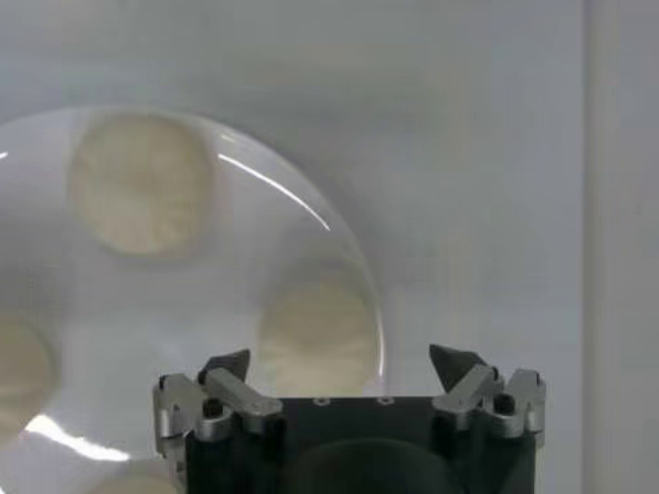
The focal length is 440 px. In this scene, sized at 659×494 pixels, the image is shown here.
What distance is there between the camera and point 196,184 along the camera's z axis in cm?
28.3

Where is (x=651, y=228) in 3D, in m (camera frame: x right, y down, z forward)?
(0.292, -0.016, 0.402)

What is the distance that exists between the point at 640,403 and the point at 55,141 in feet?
1.625

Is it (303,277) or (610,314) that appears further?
(610,314)

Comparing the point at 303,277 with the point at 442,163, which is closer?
the point at 303,277

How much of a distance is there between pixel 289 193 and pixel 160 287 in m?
0.103

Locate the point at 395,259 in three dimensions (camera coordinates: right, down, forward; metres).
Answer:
(0.049, 0.010, 0.331)

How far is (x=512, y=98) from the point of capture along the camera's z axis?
367 mm

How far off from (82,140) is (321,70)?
6.56 inches

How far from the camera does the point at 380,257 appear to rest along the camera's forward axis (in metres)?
0.327

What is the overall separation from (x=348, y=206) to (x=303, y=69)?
0.103 metres

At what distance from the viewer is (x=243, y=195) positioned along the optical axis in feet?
0.953

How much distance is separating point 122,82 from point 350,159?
0.525ft

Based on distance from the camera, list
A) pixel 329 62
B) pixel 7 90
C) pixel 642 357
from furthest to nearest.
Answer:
pixel 642 357
pixel 329 62
pixel 7 90

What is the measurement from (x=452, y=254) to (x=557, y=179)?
120 mm

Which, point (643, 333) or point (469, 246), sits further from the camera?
point (643, 333)

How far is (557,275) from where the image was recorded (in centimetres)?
37.1

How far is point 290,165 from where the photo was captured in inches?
11.46

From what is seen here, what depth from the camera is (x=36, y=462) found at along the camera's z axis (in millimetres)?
256

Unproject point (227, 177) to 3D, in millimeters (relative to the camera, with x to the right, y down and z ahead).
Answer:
(-66, -45, 287)

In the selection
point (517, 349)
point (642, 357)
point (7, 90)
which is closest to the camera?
point (7, 90)

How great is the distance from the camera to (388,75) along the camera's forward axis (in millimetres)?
337

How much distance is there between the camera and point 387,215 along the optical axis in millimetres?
331
